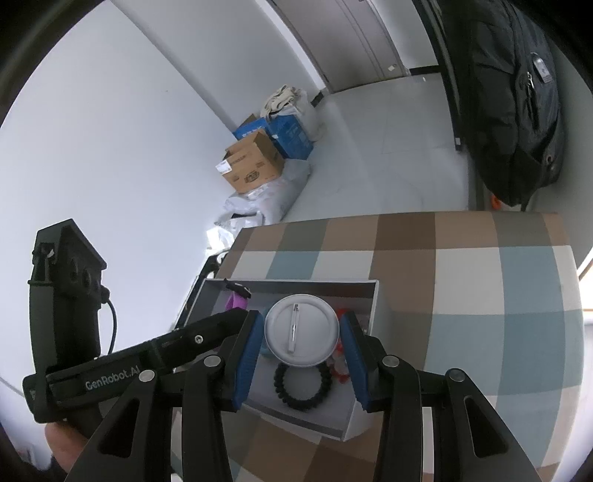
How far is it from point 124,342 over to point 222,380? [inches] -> 41.2
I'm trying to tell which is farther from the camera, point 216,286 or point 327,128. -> point 327,128
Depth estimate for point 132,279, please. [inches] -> 30.4
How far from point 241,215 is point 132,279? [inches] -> 24.3
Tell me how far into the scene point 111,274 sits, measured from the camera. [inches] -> 27.3
